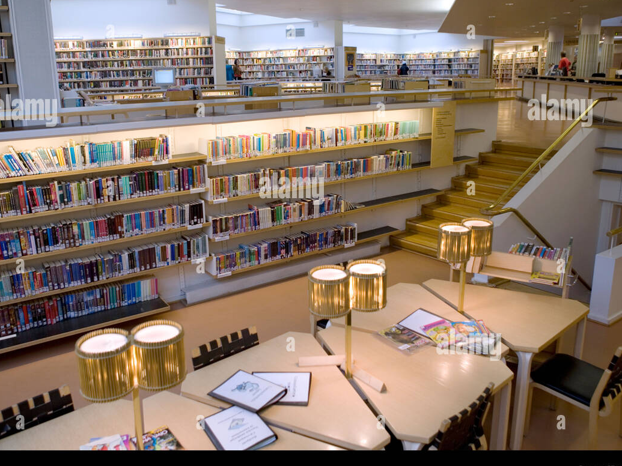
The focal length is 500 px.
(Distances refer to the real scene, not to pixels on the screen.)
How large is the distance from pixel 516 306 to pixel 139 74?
39.2 ft

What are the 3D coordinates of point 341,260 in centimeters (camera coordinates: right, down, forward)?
(39, 37, 665)

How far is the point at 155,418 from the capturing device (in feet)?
8.15

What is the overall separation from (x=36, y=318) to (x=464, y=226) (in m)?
3.96

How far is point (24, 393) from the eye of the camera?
4064 millimetres

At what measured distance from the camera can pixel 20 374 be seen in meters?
4.33

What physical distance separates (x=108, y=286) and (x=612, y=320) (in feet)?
17.2

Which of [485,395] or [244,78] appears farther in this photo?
[244,78]

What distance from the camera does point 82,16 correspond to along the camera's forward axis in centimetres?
1300

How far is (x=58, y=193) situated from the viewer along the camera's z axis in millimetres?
4526

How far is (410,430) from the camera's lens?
7.93ft

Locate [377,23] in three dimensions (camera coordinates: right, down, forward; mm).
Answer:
(2700, -8539, 20136)

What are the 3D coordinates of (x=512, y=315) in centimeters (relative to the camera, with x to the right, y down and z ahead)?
(144, 59, 365)

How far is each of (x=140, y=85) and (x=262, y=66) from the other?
7878 mm

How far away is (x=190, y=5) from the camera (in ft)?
42.2

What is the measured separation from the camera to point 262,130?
597 centimetres

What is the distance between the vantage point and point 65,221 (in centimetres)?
474

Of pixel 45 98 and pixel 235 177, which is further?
pixel 45 98

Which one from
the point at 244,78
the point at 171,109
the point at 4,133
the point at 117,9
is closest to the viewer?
the point at 4,133

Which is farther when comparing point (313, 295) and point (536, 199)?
point (536, 199)

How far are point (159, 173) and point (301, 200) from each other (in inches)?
75.8

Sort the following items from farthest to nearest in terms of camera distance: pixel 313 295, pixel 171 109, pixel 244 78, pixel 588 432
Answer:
1. pixel 244 78
2. pixel 171 109
3. pixel 588 432
4. pixel 313 295

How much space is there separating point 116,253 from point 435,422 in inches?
145
